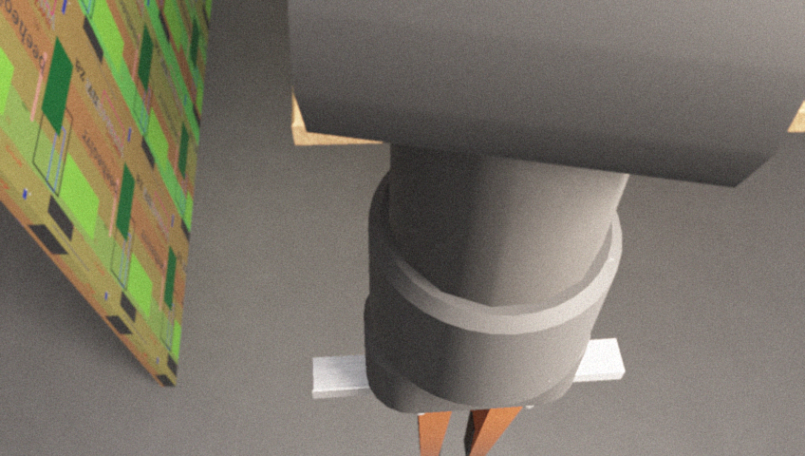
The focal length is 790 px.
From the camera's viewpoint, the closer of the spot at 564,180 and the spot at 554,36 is the spot at 554,36.
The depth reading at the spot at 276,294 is 121.1 cm.
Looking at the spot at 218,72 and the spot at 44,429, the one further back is the spot at 218,72.
